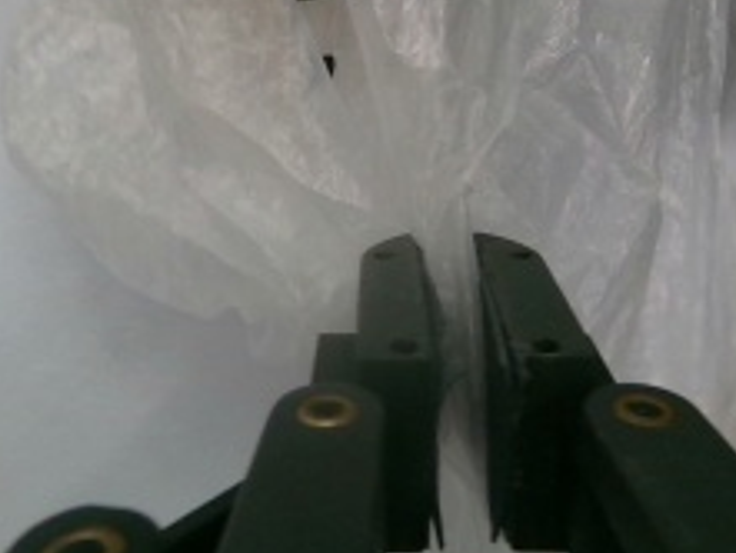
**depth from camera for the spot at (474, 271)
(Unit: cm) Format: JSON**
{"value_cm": 10.6}

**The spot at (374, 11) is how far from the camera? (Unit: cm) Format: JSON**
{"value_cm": 14.3}

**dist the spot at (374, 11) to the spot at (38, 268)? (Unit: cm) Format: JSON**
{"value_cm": 11.1}

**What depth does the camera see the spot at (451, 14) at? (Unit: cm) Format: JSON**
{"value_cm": 14.7}

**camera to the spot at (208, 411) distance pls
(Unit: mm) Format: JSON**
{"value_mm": 168}

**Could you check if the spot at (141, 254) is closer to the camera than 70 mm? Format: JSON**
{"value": false}

